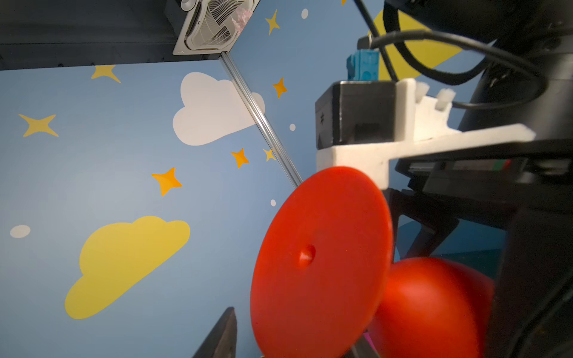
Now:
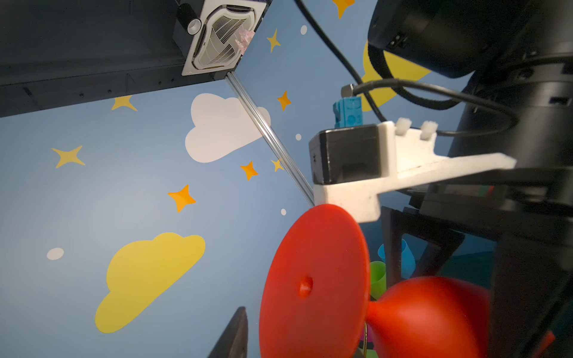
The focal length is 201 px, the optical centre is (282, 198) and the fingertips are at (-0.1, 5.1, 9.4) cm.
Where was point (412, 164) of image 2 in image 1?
[424, 134]
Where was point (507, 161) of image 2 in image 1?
[527, 133]
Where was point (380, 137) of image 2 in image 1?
[397, 97]
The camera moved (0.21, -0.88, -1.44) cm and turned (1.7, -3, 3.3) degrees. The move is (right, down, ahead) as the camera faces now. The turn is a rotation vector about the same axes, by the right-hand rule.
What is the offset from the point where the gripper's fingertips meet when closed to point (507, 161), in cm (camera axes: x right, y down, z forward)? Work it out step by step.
In image 1: (527, 133)
Lens distortion: small
With the camera's turn undone = (527, 133) rotated by (-1.7, 3, -3.3) degrees = (548, 120)
Shift in x = 548 - 507 = 41 px
Pixels from centre = 548 - 282 = 266 px
Depth = (focal length * move right - pixels from centre * move ahead) / shift = (201 * 0.21 - 266 * (-1.44)) / 41 = (42.21 - (-383.04)) / 41 = 425.25 / 41 = 10.4 cm
Right of the camera = (x - centre x) * depth / focal length = (507 - 282) * 10.4 / 201 = 11.6 cm
Down from the camera = (y - centre y) * depth / focal length = (161 - 198) * 10.4 / 201 = -1.9 cm
Offset = (right, down, depth) - fingertips = (11.6, -1.9, 10.4) - (-0.1, 5.1, 9.4) = (11.7, -7.0, 1.0) cm
Would the fingertips close on that exact spot? no
